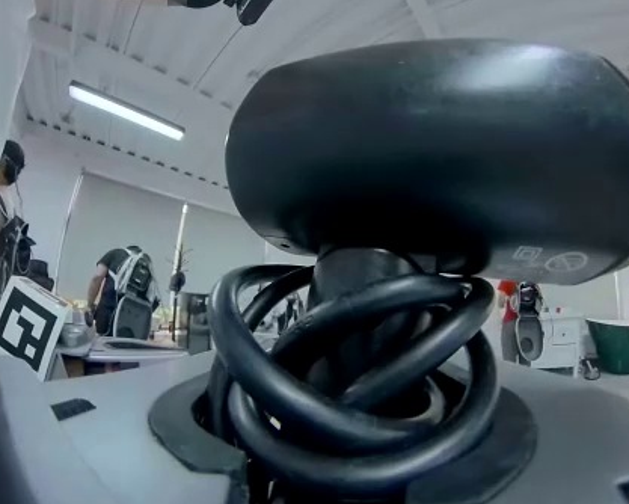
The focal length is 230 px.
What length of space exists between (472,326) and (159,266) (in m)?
4.04

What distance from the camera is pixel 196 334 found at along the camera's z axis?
306.8 centimetres

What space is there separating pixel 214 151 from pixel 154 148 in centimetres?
88.2

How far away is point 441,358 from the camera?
6.0 centimetres

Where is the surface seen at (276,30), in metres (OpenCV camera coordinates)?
(-0.301, -1.496, 1.151)

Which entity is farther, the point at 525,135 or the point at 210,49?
the point at 210,49

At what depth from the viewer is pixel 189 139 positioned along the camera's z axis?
243.2 cm

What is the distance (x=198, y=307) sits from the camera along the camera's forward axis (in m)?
3.12

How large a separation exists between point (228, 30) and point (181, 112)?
1.13m

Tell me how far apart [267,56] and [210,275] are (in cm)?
335.5

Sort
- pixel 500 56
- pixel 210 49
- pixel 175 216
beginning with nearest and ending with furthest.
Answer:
pixel 500 56 < pixel 210 49 < pixel 175 216

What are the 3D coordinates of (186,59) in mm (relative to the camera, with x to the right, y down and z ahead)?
(-1072, -1493, 1345)

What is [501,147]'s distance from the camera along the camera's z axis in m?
0.05

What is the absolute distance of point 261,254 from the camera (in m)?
4.47

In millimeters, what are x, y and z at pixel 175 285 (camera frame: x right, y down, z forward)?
(-1930, 492, 2962)

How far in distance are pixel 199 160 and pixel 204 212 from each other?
1.07m

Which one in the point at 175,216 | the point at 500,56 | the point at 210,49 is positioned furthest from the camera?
the point at 175,216

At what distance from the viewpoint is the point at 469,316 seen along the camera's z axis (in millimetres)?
64

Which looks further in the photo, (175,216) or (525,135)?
(175,216)

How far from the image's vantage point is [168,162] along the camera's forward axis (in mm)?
2947

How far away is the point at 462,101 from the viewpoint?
0.05 meters

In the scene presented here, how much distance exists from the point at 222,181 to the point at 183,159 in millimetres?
774
